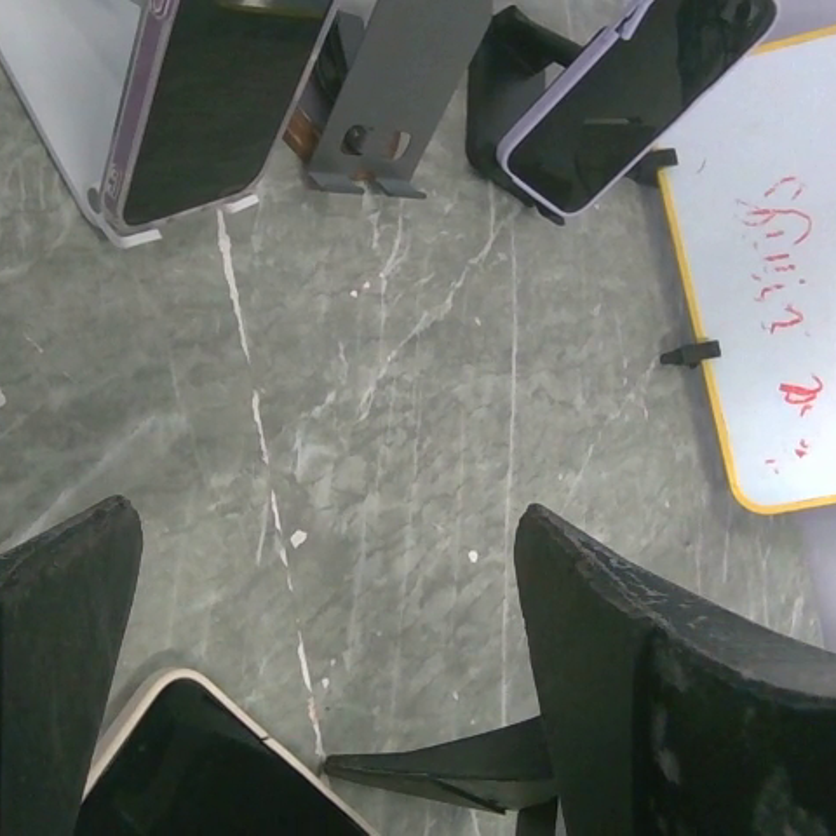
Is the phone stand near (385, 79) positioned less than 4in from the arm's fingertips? no
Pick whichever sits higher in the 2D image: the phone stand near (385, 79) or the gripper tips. the phone stand near (385, 79)
